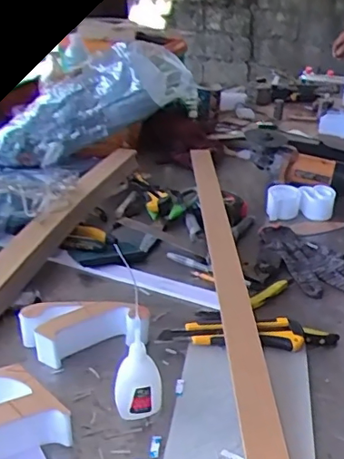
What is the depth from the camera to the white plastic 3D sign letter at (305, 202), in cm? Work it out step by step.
Edge pixels: (266, 202), (334, 202)
Real size across the line of sight: about 12.5 cm
Size in pixels = 334 - 266 = 68 px
Focal length: about 550 px
Distance from the camera = focal length * real size / size in pixels = 550 * 12.5 / 68 = 101.1 cm
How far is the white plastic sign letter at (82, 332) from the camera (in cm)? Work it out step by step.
Edge pixels: (21, 335), (147, 334)
Real size across the line of sight: about 14.4 cm
Size in pixels = sqrt((147 - 21)^2 + (335 - 334)^2) = 126 px
Distance from the camera = focal length * real size / size in pixels = 550 * 14.4 / 126 = 62.9 cm
